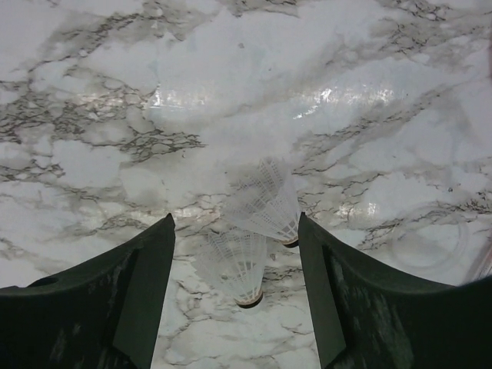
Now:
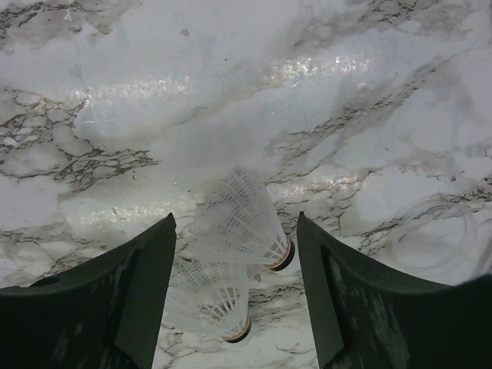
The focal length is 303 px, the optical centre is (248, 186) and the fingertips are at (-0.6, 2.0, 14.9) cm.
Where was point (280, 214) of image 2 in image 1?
[299, 201]
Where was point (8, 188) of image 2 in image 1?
[83, 153]
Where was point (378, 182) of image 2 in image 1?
[385, 184]
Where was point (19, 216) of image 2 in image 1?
[87, 177]
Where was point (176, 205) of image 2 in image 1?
[213, 184]
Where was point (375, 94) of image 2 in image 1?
[388, 109]
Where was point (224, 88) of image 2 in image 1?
[266, 91]
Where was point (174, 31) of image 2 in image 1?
[233, 43]
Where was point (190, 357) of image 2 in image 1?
[204, 323]
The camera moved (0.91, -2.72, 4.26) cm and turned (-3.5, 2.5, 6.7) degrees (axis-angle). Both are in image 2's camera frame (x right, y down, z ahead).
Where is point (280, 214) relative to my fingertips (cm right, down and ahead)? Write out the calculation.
Same point in image 1: (299, 201)
Lens distortion: small
Corrected for the turn = (299, 201) rotated by (3.5, -2.5, -6.7) degrees = (286, 177)
Parallax in y = 177 - 214 = -37 px
Pixels from centre = 177 - 186 = -9 px
Depth = (focal length * move down - pixels from centre * move ahead) / parallax = (303 * (-2.72) - (-9) * 4.26) / (-37) = (-824.16 - (-38.34)) / (-37) = -785.82 / (-37) = 21.2 cm
Right of the camera = (x - centre x) * depth / focal length = (280 - 248) * 21.2 / 303 = 2.2 cm
Down from the camera = (y - centre y) * depth / focal length = (214 - 186) * 21.2 / 303 = 2.0 cm
Offset = (right, down, depth) - fingertips = (2.2, 2.0, 21.2) - (-0.6, 2.0, 14.9) = (2.8, 0.0, 6.3) cm
Between the fingers? no
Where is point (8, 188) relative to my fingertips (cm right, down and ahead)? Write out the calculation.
Same point in image 1: (83, 153)
Lens distortion: small
Corrected for the turn = (83, 153) rotated by (3.5, -2.5, -6.7) degrees = (60, 154)
Parallax in x = 60 - 8 = 52 px
Pixels from centre = 60 - 248 = -188 px
Depth = (focal length * move right - pixels from centre * move ahead) / parallax = (303 * 0.91 - (-188) * 4.26) / 52 = (275.73 - (-800.88)) / 52 = 1076.61 / 52 = 20.7 cm
Right of the camera ≈ -16.6 cm
Down from the camera ≈ 0.2 cm
Offset = (right, down, depth) - fingertips = (-16.6, 0.2, 20.7) - (-0.6, 2.0, 14.9) = (-16.0, -1.8, 5.8) cm
Between the fingers? no
